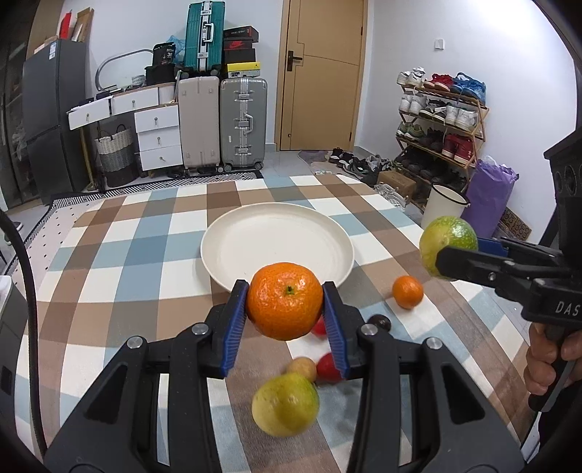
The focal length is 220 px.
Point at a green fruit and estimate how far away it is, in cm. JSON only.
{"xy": [286, 404], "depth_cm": 13.2}
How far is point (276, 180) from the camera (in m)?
0.564
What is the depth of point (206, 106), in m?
1.501
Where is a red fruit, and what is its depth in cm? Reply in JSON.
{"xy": [328, 373], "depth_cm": 18.2}
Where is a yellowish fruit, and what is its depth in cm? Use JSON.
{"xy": [302, 365], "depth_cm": 18.5}
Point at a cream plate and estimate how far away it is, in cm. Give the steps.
Position in the image: (247, 238)
Edges: (200, 248), (351, 242)
Size in pixels = sqrt((351 - 200)**2 + (248 - 242)**2) = 151 px
True size ~ 22.9 cm
Depth = focal length * true size / size in pixels = 220 * 22.9 / 151 = 33.4 cm
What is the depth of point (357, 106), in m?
2.406
